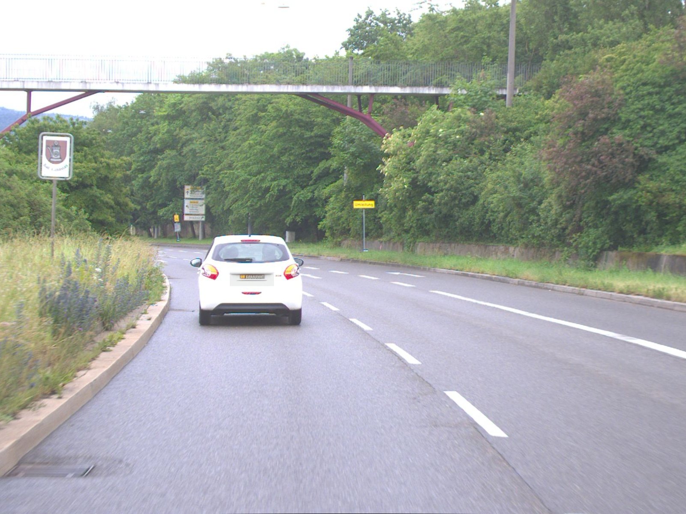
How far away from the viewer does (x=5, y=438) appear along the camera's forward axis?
981 centimetres

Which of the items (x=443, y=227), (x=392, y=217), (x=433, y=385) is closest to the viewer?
(x=433, y=385)

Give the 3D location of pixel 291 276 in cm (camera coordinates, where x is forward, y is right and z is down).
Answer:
(2287, -80, 31)

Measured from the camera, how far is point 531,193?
47.7 metres

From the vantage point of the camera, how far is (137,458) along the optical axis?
10077 mm

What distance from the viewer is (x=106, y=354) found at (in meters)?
15.9

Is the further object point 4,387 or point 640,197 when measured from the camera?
point 640,197

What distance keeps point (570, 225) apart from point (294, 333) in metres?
24.7

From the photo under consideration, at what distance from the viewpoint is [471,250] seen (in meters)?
59.1

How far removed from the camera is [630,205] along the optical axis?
38506 mm

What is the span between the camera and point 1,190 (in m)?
38.1

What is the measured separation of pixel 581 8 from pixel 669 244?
4200 centimetres

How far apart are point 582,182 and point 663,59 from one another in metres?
11.3

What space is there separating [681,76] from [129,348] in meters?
25.5

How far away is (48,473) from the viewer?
9.49 meters

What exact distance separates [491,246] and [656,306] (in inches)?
1010

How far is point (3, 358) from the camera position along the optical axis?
11.6 metres

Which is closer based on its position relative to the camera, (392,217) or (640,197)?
(640,197)

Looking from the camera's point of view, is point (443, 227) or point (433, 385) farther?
point (443, 227)

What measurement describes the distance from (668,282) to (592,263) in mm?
8660

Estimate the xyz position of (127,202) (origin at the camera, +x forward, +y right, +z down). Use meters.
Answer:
(48.33, -7.10, -1.77)

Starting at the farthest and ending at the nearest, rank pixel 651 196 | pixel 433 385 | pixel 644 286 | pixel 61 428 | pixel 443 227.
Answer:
pixel 443 227, pixel 651 196, pixel 644 286, pixel 433 385, pixel 61 428

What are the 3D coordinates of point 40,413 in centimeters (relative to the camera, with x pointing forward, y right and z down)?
(1123, -231, 119)
